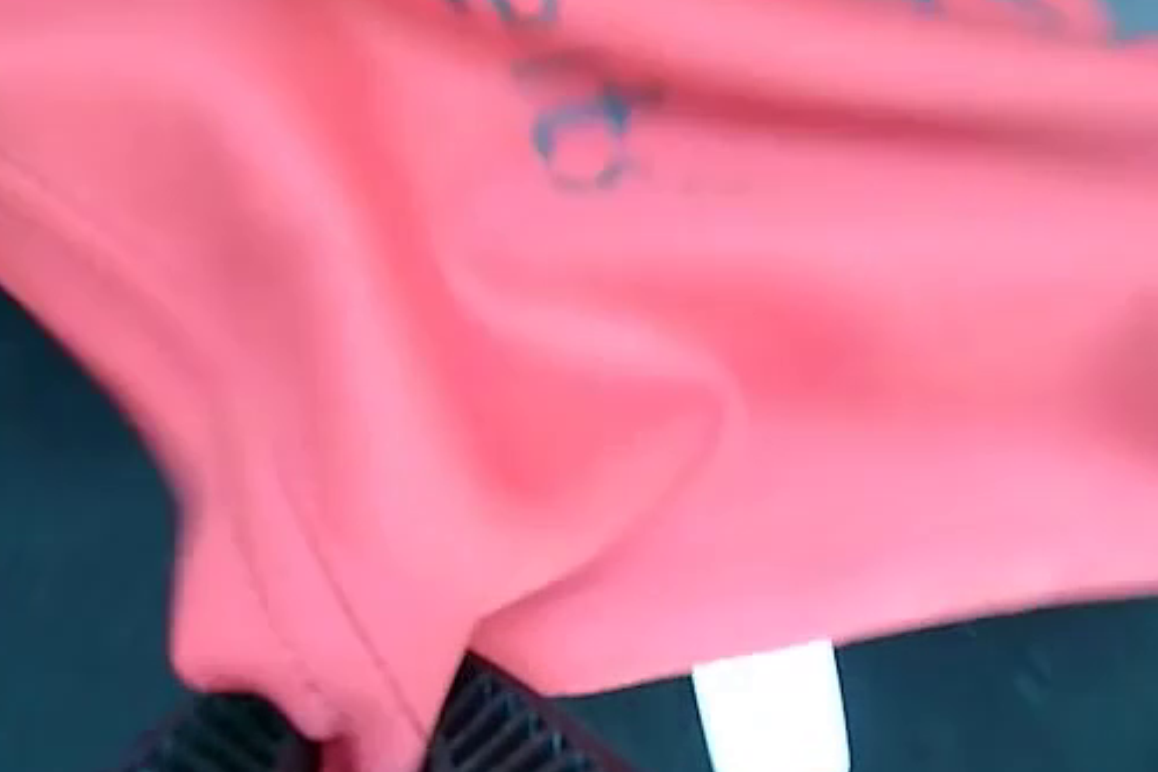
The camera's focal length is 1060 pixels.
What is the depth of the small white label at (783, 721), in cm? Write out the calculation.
Actual size ≈ 2.4 cm
Edge pixels: (704, 736), (844, 710)
Size in the image = √((844 - 704)² + (736 - 710)²) = 142 px
Distance from the camera = focal length · actual size / size in the image = 1060 · 2.4 / 142 = 17.9 cm
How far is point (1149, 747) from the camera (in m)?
0.186
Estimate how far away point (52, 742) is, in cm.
19.0
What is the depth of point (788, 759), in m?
0.187
